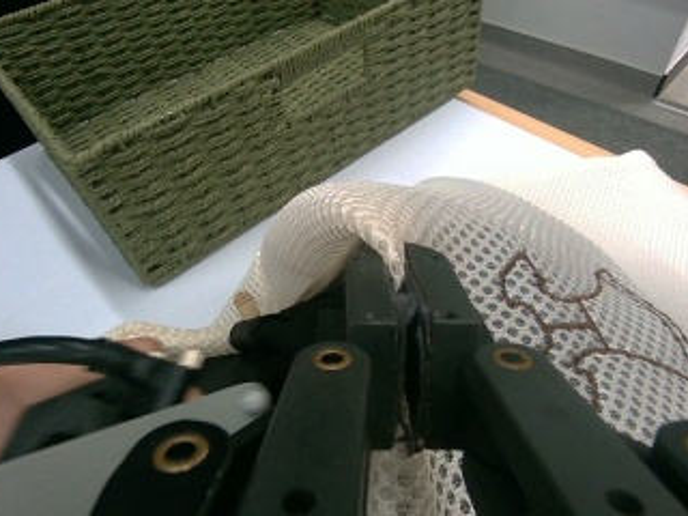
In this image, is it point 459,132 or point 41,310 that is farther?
point 459,132

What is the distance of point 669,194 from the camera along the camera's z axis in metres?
0.342

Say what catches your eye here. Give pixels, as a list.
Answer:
- mesh bag (564, 235)

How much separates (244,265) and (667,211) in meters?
0.314

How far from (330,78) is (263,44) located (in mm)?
262

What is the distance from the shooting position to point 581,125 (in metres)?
1.397

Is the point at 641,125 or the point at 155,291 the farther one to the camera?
the point at 641,125

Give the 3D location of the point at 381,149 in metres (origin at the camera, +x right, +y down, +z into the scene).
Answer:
(0.035, -0.100, 0.430)

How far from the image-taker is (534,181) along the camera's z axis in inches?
14.76

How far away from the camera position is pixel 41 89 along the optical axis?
0.454 meters

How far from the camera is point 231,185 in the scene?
13.65 inches

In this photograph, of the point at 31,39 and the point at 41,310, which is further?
the point at 31,39

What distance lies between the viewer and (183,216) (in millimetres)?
333

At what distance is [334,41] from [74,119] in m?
0.310

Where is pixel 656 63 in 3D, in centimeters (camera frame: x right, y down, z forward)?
(96.7, -60.2, 141.2)

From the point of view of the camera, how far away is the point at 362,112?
395 millimetres

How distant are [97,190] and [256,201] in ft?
0.386

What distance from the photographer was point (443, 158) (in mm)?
416
